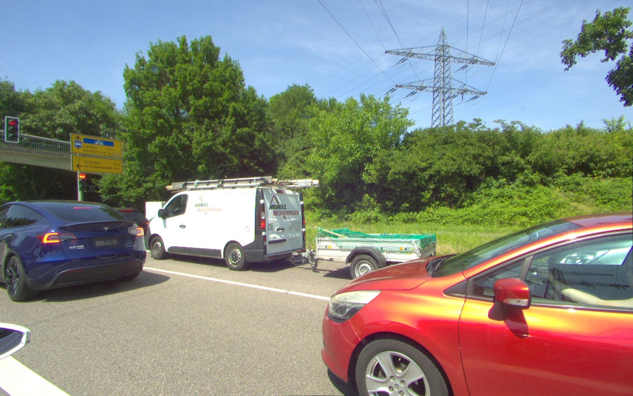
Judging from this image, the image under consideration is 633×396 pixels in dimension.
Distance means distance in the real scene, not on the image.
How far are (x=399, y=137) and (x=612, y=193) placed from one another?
34.3ft

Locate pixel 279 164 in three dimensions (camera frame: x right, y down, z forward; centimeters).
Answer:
(-305, -309, 2663)

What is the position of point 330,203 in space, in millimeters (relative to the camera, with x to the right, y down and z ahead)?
(973, -32, 22680)

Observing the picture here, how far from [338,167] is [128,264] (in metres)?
14.4

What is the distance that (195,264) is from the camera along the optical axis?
27.7 ft

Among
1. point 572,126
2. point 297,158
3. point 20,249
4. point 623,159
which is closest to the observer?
point 20,249

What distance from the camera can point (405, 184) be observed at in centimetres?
1808

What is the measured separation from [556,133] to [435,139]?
25.6 feet

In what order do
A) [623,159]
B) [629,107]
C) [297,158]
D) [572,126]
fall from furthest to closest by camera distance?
[297,158], [572,126], [623,159], [629,107]

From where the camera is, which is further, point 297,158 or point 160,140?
point 297,158

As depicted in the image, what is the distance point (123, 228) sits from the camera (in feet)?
18.9

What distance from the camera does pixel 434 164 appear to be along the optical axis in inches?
709

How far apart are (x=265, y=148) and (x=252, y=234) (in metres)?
18.6

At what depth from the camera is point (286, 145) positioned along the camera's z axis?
3096 cm

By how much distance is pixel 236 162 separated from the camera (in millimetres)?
23222

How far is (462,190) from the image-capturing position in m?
17.2

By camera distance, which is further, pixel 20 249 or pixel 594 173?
pixel 594 173

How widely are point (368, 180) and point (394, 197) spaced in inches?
71.7

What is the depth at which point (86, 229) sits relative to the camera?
5300 millimetres

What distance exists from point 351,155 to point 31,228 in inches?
601

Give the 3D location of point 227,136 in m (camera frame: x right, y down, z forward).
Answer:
(-6.42, -4.66, 23.34)

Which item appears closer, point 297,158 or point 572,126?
point 572,126

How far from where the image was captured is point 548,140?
57.0ft
